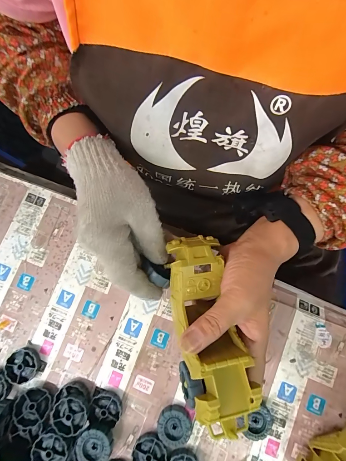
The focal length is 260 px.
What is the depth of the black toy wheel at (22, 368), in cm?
31.7
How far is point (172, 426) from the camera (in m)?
0.294
